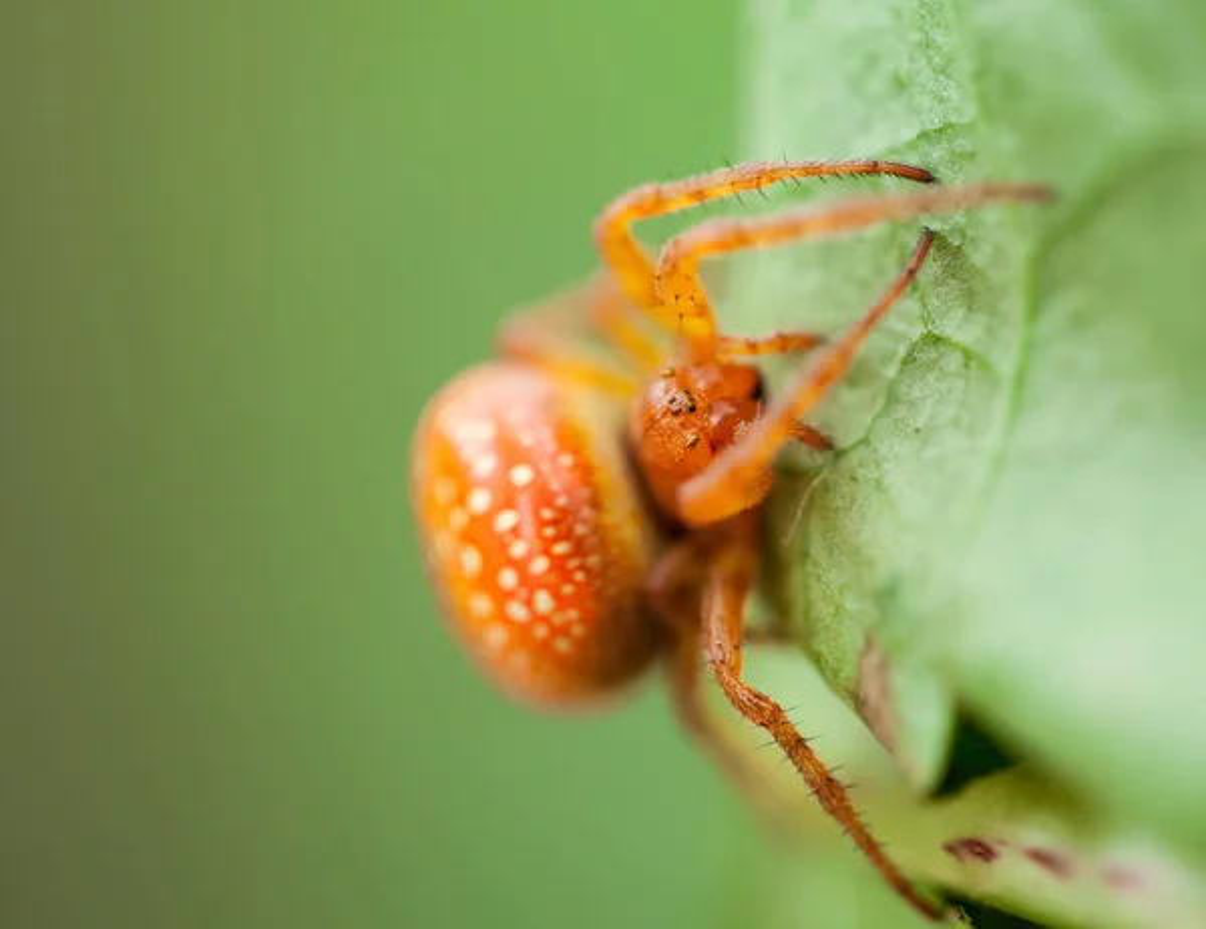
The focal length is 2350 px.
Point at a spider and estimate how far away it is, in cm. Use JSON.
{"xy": [646, 469], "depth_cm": 4.1}
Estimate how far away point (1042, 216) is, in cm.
3.0
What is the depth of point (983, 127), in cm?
3.1
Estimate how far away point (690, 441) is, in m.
0.039
